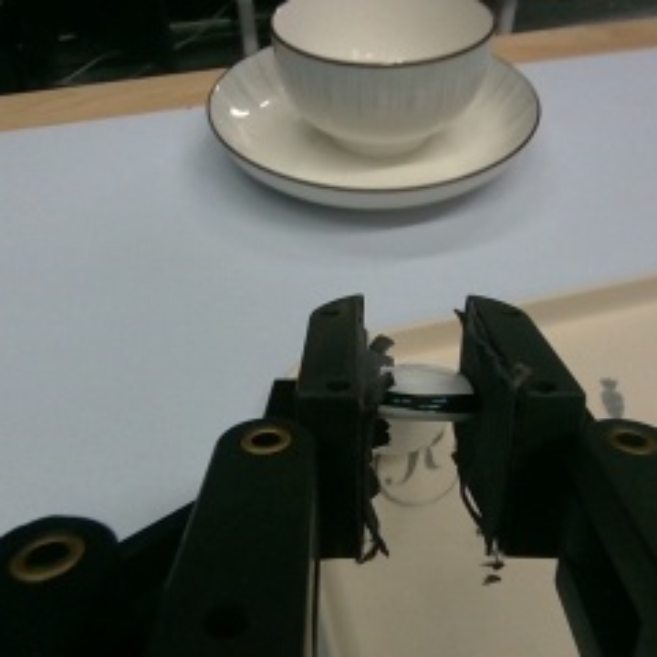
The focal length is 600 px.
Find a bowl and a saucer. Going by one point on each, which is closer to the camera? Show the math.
Bowl: pixel (376, 72), depth ~ 26.2 cm
Saucer: pixel (280, 149), depth ~ 33.2 cm
Comparison: 26.2 < 33.2
Answer: bowl
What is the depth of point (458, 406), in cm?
9.6
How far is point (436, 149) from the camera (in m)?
0.335
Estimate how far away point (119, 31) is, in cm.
169.7
